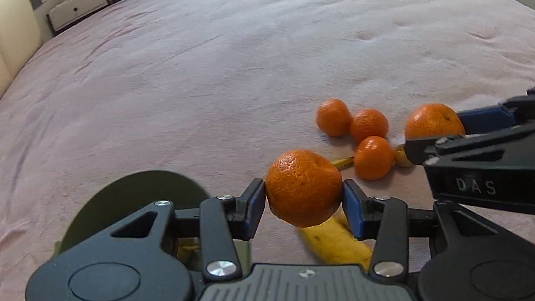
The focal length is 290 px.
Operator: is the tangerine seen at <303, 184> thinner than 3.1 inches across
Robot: Yes.
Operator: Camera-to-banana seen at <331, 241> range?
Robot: The camera is 9.3 inches from the banana seen at <331, 241>.
